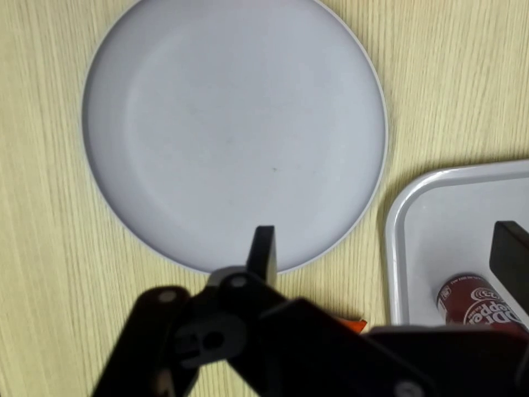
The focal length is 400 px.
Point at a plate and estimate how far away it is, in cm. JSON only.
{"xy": [235, 125], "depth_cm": 35.7}
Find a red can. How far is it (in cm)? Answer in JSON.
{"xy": [470, 302], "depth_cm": 35.0}
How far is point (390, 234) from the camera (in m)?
0.371
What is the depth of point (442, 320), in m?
0.411
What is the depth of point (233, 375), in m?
0.435
